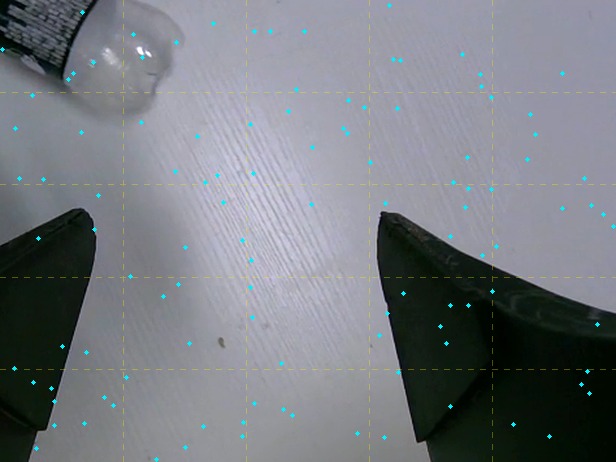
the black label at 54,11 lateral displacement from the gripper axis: 9.1 cm left
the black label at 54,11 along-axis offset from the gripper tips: 13.1 cm
